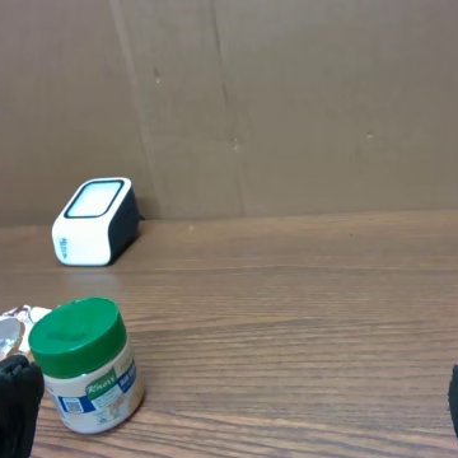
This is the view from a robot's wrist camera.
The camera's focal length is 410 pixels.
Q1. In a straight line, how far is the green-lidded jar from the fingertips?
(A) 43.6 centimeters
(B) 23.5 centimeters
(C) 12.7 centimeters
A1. (B) 23.5 centimeters

